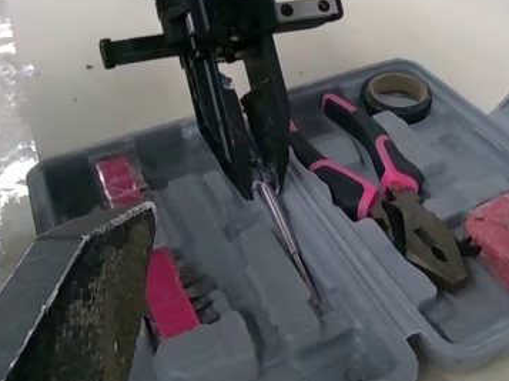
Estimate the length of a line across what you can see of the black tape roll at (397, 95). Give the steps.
Physical span ≈ 4.4 cm
Opposite edges: (362, 87), (431, 103)
Apparent span = √((431 − 362)² + (103 − 87)²) = 71 px
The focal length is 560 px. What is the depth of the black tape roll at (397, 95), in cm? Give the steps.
Depth = focal length × physical span ÷ apparent span = 560 × 4.4 ÷ 71 = 34.7 cm
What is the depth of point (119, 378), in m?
0.08
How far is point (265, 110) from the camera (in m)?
0.26
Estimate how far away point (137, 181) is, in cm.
28.7
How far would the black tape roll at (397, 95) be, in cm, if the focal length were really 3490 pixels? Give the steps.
Depth = focal length × physical span ÷ apparent span = 3490 × 4.4 ÷ 71 = 216.3 cm
